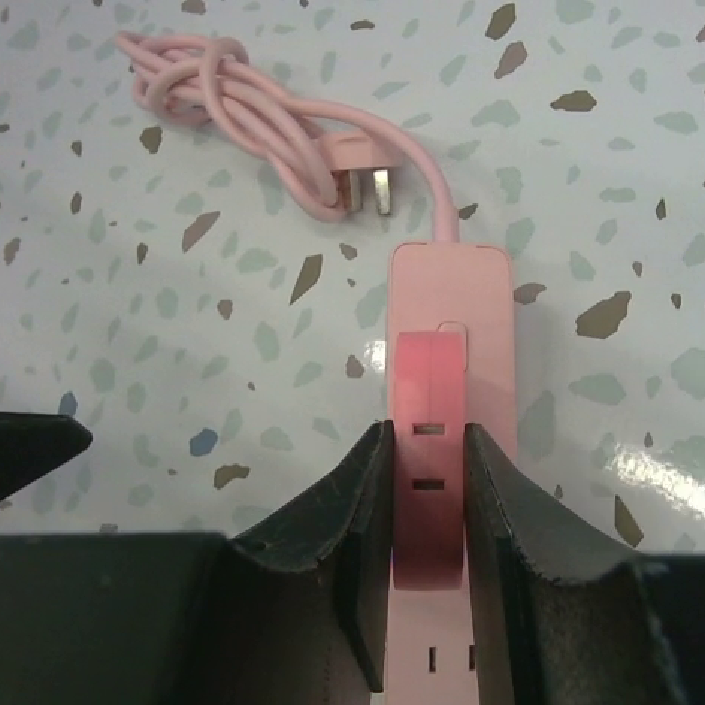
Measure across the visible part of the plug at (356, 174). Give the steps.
Real size: about 3.7 cm
Endpoints: (353, 211), (361, 130)
Size in the image = sqrt((361 - 353)^2 + (211 - 130)^2) = 81 px
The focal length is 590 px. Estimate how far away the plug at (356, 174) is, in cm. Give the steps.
Depth = focal length * real size / size in the image = 590 * 3.7 / 81 = 27.0 cm
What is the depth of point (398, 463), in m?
0.136
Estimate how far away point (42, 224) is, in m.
0.341
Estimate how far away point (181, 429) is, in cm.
27.8
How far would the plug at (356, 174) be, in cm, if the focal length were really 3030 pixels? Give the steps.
Depth = focal length * real size / size in the image = 3030 * 3.7 / 81 = 138.4 cm
